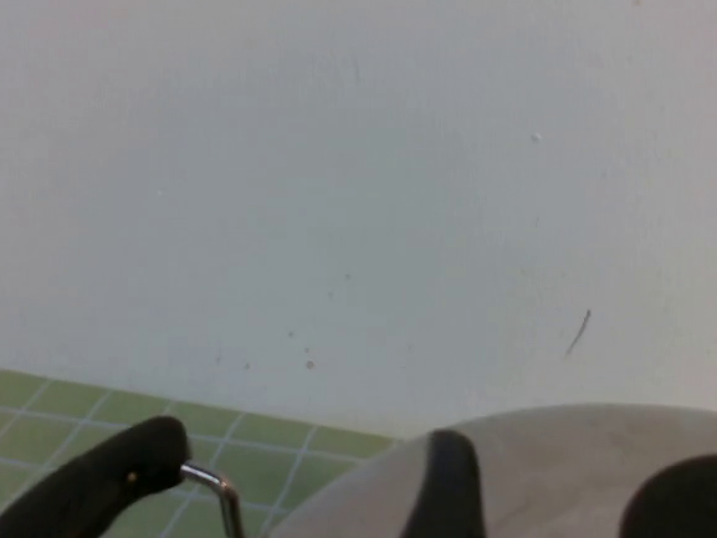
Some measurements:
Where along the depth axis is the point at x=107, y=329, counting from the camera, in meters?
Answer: 0.44 meters
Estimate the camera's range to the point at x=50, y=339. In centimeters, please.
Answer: 46 centimeters
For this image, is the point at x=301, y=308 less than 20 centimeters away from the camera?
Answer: No
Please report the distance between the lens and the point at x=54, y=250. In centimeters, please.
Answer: 42 centimeters
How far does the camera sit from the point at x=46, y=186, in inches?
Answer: 16 inches
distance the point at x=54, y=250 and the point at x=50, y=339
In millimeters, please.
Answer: 68 millimeters
